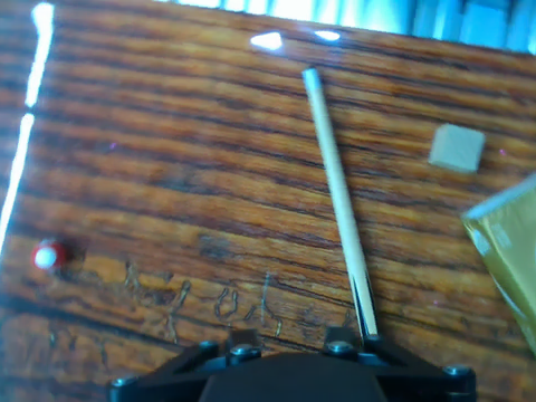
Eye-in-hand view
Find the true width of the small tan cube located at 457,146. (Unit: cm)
3.6 cm
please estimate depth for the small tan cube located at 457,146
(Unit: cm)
39.4 cm
